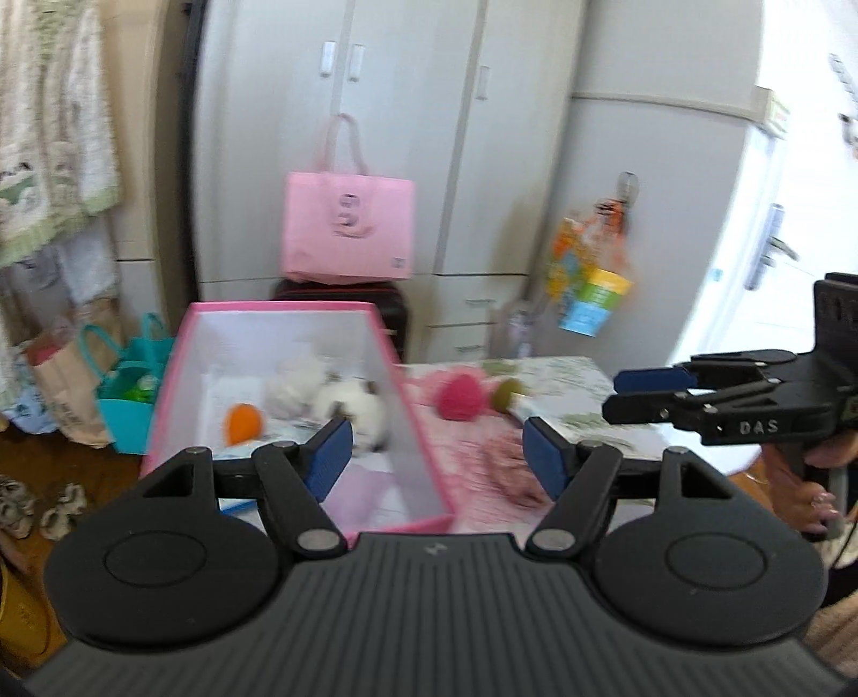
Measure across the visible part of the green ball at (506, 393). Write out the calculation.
Physical size ≈ 4.8 cm
Edges: (494, 410), (517, 379)
Size in the image = sqrt((517 - 494)^2 + (410 - 379)^2) = 39 px
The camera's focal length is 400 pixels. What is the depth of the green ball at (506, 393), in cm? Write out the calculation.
Depth = focal length * physical size / size in the image = 400 * 4.8 / 39 = 49.2 cm
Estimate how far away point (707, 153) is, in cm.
64.7
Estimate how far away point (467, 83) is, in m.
0.933
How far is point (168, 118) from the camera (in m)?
0.852
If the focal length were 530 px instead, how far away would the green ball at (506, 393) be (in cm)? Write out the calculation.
Depth = focal length * physical size / size in the image = 530 * 4.8 / 39 = 65.2 cm
